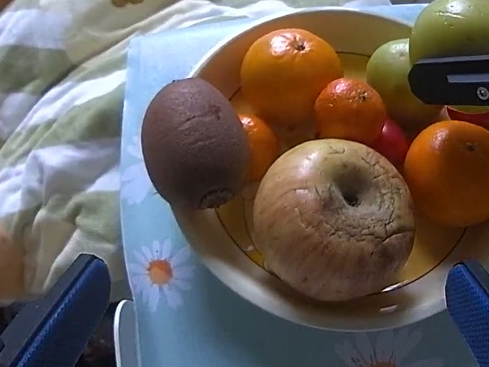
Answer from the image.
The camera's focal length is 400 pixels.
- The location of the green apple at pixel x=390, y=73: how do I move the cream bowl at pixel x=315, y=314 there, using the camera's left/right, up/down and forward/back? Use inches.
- 1.8 inches right, 4.4 inches up and 2.1 inches forward
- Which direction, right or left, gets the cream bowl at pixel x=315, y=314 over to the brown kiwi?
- left
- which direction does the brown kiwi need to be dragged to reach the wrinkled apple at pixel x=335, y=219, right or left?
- right
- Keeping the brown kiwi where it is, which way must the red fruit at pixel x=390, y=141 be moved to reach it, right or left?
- left
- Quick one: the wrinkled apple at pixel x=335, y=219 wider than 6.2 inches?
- no
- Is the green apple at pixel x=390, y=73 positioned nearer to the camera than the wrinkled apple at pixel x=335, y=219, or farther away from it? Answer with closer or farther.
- farther
